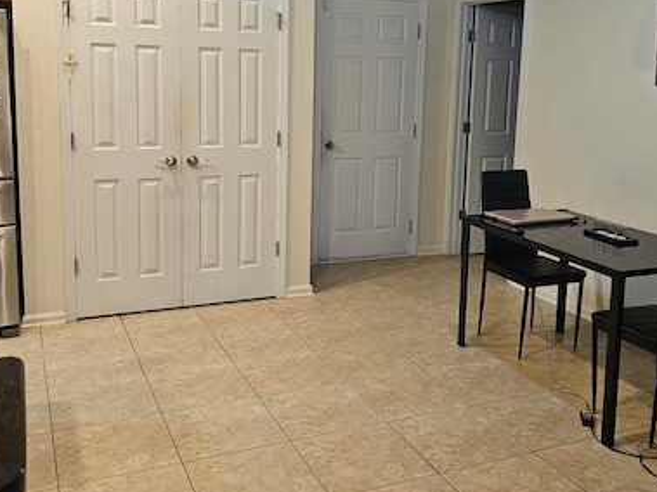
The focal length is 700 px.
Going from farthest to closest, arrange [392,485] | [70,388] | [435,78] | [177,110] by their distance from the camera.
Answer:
[435,78], [177,110], [70,388], [392,485]

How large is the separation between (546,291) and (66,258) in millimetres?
3157

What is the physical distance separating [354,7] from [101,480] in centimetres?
384

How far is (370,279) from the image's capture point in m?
5.27

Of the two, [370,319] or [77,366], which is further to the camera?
[370,319]

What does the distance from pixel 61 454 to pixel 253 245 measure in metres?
2.04

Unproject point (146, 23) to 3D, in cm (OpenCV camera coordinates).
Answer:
(-107, -131, 410)

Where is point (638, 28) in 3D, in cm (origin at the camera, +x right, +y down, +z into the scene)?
(177, -124, 385)

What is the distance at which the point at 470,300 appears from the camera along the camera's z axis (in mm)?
4829

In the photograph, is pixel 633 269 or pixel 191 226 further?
pixel 191 226

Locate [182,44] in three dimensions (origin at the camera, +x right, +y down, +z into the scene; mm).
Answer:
(-877, -1219, 4203)

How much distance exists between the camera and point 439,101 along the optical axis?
18.7ft

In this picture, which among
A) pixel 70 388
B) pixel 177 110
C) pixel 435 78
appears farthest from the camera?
pixel 435 78

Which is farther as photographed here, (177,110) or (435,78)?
(435,78)

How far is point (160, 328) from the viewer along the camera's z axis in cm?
424

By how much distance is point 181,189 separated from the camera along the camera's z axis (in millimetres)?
4398

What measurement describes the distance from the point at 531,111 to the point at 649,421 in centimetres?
237

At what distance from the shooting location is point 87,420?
3.15 meters

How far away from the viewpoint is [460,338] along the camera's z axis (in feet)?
13.1

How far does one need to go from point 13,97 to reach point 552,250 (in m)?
2.95

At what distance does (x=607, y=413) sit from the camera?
2925 mm

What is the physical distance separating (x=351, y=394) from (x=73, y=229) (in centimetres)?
196

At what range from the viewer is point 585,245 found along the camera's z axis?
3204 millimetres
